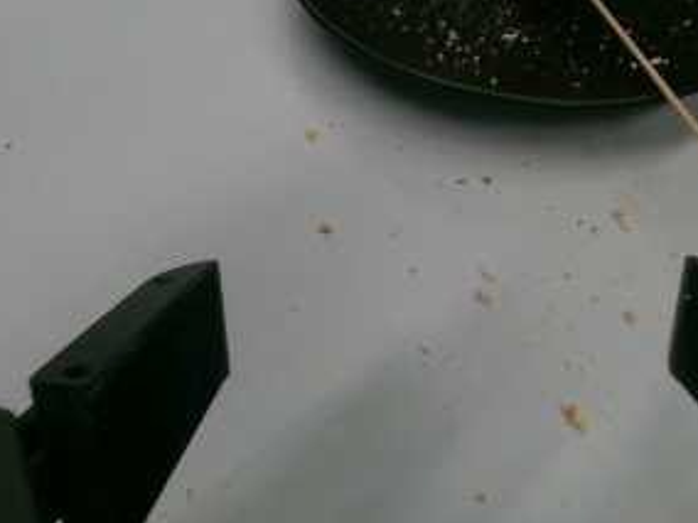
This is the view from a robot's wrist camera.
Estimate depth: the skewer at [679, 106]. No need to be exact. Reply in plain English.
The camera is 16cm from the skewer at [679, 106].

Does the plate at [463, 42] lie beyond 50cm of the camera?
no

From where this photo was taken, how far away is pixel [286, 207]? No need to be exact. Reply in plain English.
It's about 18cm away.

